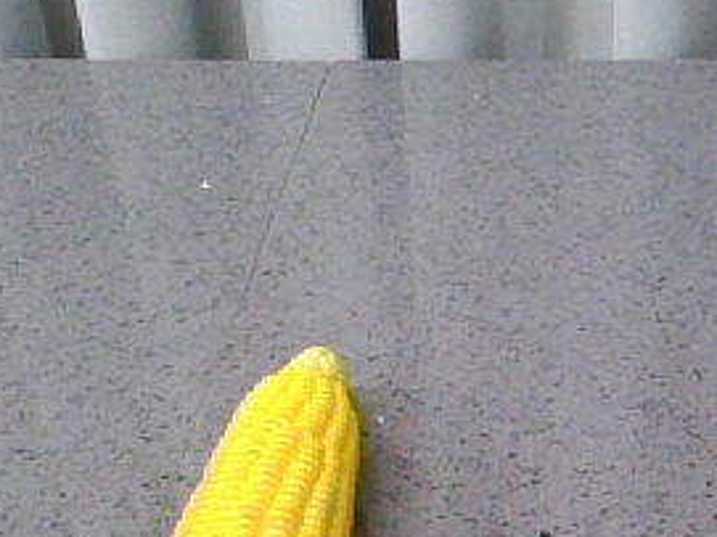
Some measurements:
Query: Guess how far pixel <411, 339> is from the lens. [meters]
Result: 0.488 m
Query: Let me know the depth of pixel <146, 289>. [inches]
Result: 20.9 in
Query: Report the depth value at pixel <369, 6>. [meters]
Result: 0.722 m
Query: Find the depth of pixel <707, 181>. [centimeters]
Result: 56.9 cm
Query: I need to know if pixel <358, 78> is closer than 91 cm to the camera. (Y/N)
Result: Y
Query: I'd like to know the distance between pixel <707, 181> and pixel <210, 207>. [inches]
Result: 8.7 in
